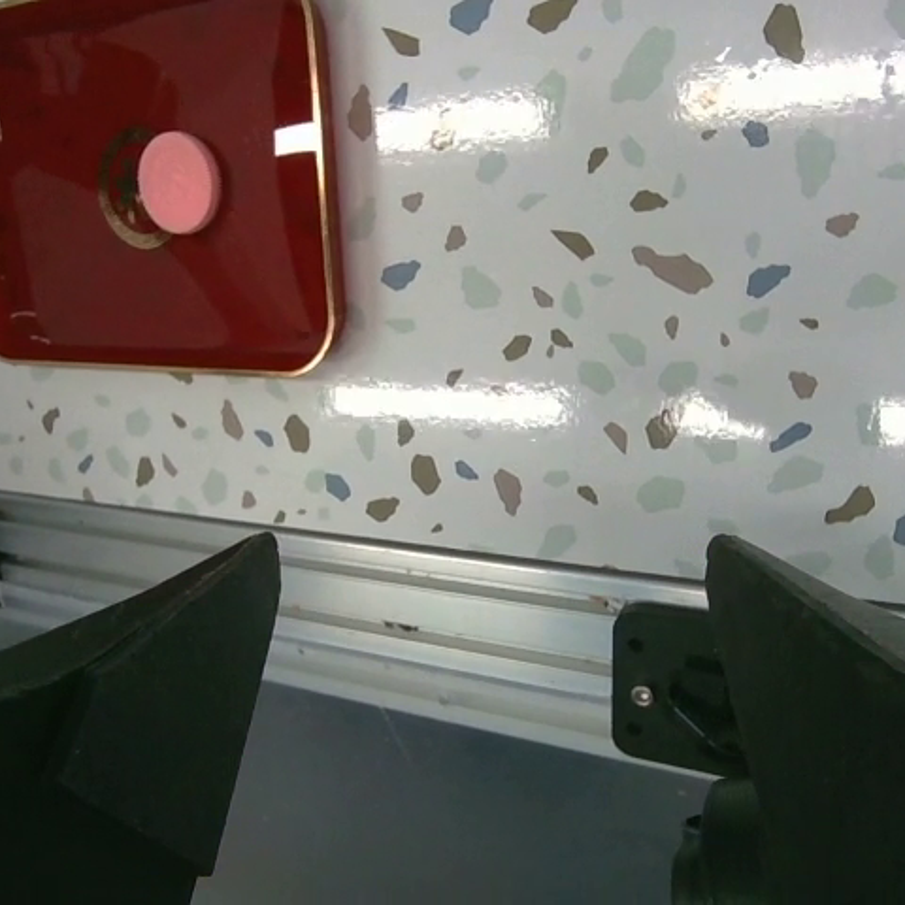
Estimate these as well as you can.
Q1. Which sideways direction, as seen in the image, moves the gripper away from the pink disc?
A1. Right

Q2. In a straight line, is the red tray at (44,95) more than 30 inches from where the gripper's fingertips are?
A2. No

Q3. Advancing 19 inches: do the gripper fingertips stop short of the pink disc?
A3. No

